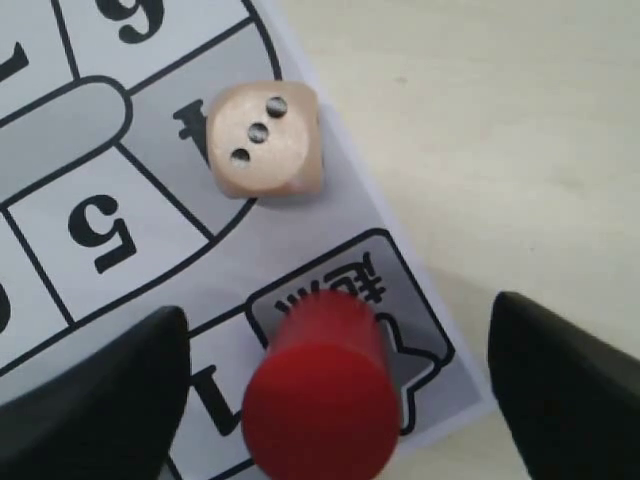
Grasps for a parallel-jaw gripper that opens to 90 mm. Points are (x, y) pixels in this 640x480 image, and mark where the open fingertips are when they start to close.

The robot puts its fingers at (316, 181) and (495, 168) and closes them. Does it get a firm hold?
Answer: No

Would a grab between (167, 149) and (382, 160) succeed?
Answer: Yes

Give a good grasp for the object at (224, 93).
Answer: [[187, 154], [361, 142]]

